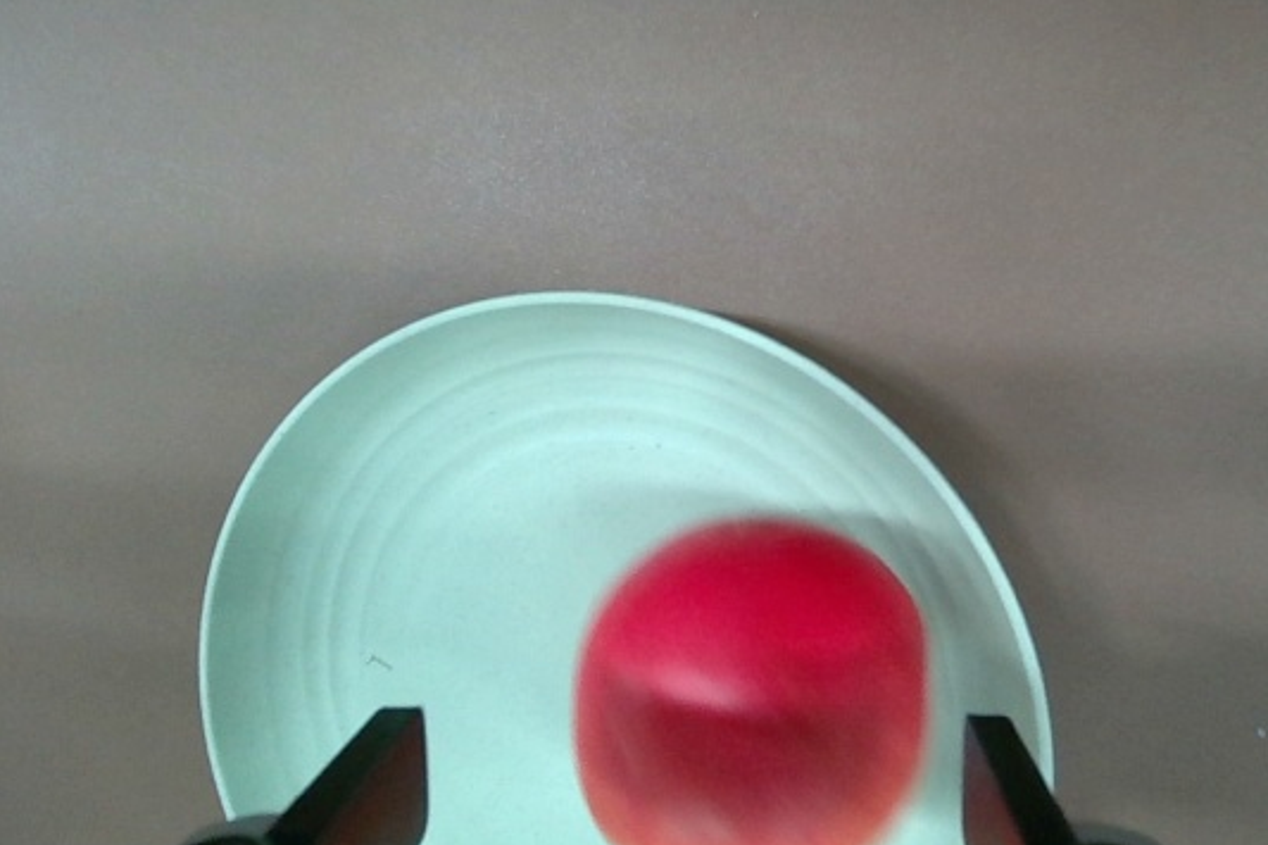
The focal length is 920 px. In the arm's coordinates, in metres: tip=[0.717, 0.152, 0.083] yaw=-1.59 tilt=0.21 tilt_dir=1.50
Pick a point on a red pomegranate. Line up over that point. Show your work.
Red pomegranate: pixel (752, 710)
Where the gripper would land: (734, 681)
Gap right in the image ≈ 0.004 m
Gap up in the image ≈ -0.006 m
Image right, in the arm's axes = (cos(yaw), sin(yaw)) = (cos(-1.59), sin(-1.59)) = (-0.019, -1.000)
Image up, in the arm's axes = (-sin(yaw), cos(yaw)) = (1.000, -0.019)
Move = gap right × image right + gap up × image up = 0.004 × (-0.019, -1.000) + (-0.006) × (1.000, -0.019) = (-0.006, -0.004) m
Goal = tip + move = (0.717, 0.152) + (-0.006, -0.004) = (0.711, 0.148) m
Distance to move = √((-0.006)² + (-0.004)²) = 0.007 m
Lined up already (within 0.02 m)? 0.007 < 0.02, so yes
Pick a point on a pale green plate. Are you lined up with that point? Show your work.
Pale green plate: pixel (474, 467)
Where the gripper would land: (734, 681)
Gap right in the image ≈ -0.082 m
Gap up in the image ≈ 0.033 m
Image right, in the arm's axes = (cos(yaw), sin(yaw)) = (cos(-1.59), sin(-1.59)) = (-0.019, -1.000)
Image up, in the arm's axes = (-sin(yaw), cos(yaw)) = (1.000, -0.019)
Move = gap right × image right + gap up × image up = -0.082 × (-0.019, -1.000) + 0.033 × (1.000, -0.019) = (0.035, 0.081) m
Goal = tip + move = (0.717, 0.152) + (0.035, 0.081) = (0.752, 0.233) m
Distance to move = √(0.035² + 0.081²) = 0.088 m
Lined up (within 0.02 m)? 0.088 ≥ 0.02, so no
